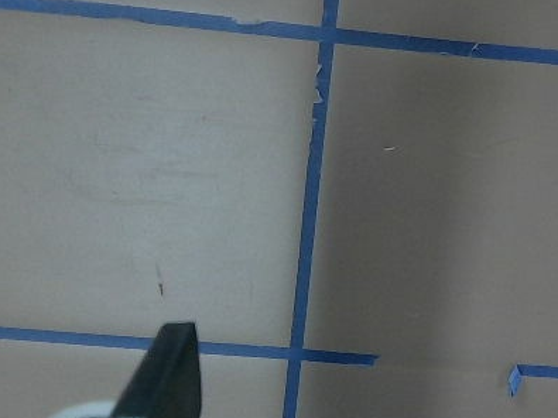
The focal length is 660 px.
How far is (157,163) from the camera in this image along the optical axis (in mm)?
465

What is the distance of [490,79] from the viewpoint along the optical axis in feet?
1.43

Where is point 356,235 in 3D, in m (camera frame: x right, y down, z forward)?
(0.056, 0.019, 0.473)

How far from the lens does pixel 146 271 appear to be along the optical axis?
1.606ft

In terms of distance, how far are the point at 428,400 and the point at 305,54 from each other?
279mm

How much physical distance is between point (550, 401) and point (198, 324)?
27.7cm

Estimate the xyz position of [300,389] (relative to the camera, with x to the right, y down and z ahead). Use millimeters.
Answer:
(17, 137, 512)

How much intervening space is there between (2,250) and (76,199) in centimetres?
6.7

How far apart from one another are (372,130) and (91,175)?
19.6cm

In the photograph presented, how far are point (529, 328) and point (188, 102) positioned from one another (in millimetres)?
299

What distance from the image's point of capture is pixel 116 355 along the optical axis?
51.0cm

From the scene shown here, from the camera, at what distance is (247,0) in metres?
0.43

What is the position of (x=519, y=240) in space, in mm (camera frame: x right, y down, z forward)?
(174, 23, 467)

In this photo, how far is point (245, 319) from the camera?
0.50 metres

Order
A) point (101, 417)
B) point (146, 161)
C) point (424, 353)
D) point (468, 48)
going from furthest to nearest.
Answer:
1. point (424, 353)
2. point (146, 161)
3. point (468, 48)
4. point (101, 417)

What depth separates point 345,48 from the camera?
0.44 meters

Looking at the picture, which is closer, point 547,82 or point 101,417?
point 101,417

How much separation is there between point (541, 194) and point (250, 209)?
0.21 metres

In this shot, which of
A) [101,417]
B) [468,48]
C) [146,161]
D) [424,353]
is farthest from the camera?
[424,353]

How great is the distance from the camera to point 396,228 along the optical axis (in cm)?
47.0

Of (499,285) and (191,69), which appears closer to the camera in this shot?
(191,69)

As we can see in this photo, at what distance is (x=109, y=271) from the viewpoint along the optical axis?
49.1 centimetres

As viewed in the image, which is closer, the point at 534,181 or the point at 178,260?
the point at 534,181
